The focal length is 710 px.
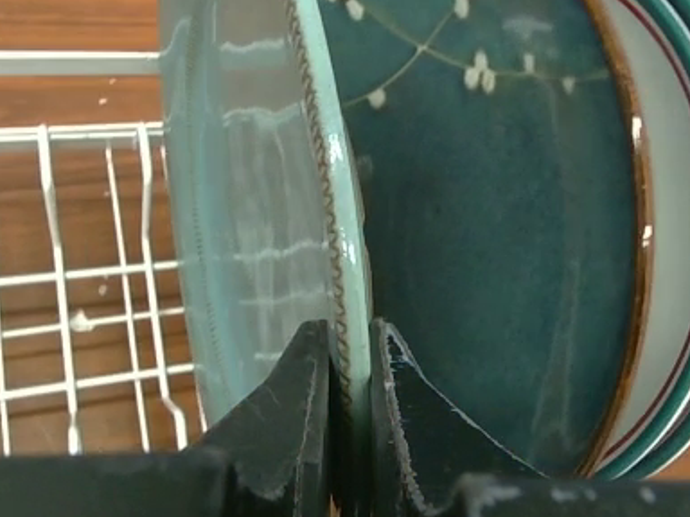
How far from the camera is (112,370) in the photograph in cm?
33.9

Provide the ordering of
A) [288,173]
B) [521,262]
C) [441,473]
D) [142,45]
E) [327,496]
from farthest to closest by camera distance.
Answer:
1. [142,45]
2. [288,173]
3. [521,262]
4. [327,496]
5. [441,473]

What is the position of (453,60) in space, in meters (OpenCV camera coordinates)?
(0.027, -0.050, 0.176)

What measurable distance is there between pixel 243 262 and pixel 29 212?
0.181 meters

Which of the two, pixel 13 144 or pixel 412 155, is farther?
pixel 13 144

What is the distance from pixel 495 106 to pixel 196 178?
0.380ft

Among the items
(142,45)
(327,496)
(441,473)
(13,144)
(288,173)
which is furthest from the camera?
(142,45)

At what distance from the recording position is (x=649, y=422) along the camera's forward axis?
197 mm

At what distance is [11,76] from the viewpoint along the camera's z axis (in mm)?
372

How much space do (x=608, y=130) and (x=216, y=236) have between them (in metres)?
0.136

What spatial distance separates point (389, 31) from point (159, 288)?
0.692ft

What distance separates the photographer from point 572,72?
151 mm

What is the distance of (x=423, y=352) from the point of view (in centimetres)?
18.4

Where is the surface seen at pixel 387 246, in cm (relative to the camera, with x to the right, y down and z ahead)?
(1.2, -0.3, 19.7)

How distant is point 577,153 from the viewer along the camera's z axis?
150 mm

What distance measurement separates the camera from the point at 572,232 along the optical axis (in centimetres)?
15.2

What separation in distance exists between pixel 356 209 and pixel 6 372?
27.2cm

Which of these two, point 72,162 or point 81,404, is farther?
point 72,162

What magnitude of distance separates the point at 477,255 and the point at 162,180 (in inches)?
9.71

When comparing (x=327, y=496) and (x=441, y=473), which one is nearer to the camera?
(x=441, y=473)

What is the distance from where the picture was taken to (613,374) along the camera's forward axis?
0.150 metres

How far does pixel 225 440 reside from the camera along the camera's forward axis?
0.281 ft

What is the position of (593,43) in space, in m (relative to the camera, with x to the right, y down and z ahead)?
(0.053, -0.046, 0.148)
